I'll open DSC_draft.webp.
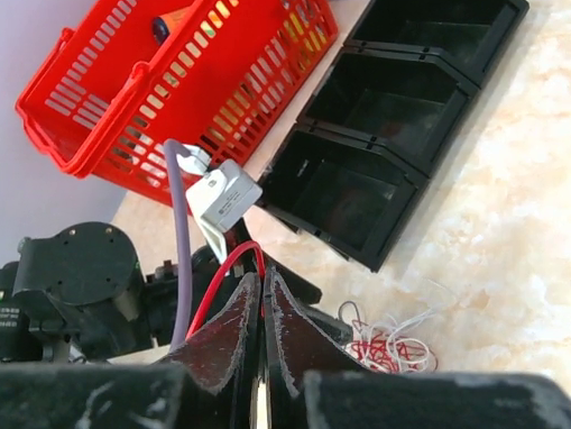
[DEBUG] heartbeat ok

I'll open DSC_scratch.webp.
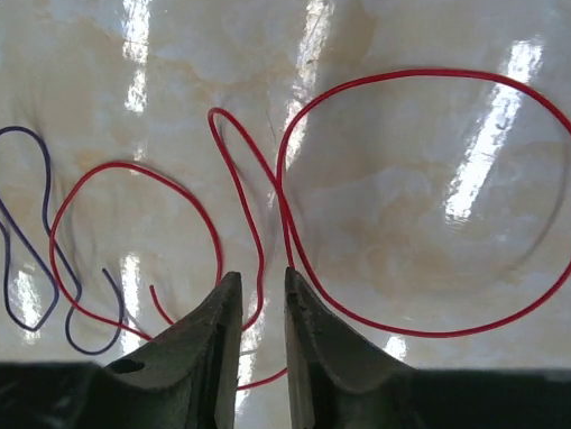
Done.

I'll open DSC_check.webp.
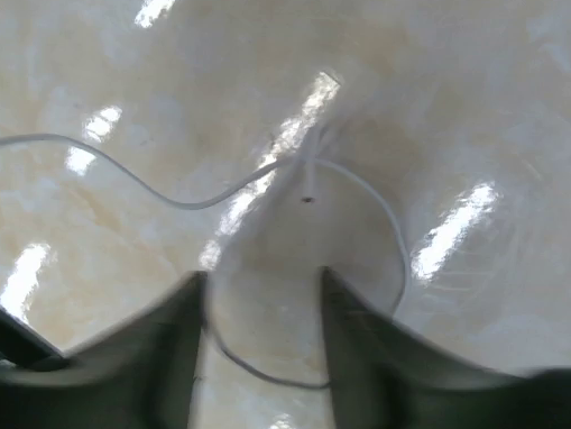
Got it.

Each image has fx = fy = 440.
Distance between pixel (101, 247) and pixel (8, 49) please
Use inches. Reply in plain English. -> The distance is about 3.2 inches.
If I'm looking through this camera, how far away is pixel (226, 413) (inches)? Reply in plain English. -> It's roughly 6.9 inches from the lens.
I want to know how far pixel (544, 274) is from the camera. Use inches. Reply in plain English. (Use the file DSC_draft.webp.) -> 16.4 inches or so.
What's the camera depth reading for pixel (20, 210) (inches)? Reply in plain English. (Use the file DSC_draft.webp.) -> Its depth is about 30.1 inches.
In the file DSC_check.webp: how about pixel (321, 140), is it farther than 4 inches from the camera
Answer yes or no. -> yes
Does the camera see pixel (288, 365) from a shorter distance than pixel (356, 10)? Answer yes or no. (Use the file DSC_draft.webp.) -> yes
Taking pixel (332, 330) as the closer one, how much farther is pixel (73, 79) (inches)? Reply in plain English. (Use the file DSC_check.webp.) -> It's 1.1 inches farther away.
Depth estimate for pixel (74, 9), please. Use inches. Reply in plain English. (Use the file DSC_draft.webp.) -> Looks like 30.2 inches.
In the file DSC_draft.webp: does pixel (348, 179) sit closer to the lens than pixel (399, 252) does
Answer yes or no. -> no
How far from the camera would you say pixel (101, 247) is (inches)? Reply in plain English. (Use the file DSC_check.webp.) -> 6.6 inches or so.
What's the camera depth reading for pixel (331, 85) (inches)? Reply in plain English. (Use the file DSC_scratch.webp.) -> The depth is 5.6 inches.
